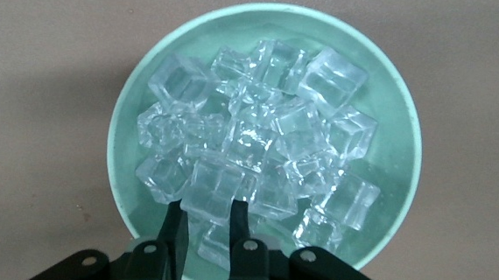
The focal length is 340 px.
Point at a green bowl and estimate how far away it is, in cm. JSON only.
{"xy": [390, 165], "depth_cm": 15.3}
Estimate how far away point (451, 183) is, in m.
0.204
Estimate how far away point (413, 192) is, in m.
0.141
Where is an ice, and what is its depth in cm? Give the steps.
Location: (332, 79)
Edges: (308, 65), (350, 98)
Size in pixels = √((350 - 308)² + (98 - 65)²) = 53 px
Physical size ≈ 2.4 cm
Depth = focal length · physical size / size in pixels = 340 · 2.4 / 53 = 15.4 cm
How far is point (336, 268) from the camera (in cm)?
10.3
